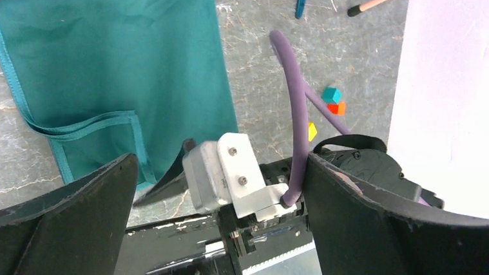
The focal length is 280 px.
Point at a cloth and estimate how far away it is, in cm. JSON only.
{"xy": [110, 55], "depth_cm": 30.8}
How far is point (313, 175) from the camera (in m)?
0.122
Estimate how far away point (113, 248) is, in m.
0.113
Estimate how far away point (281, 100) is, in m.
0.490
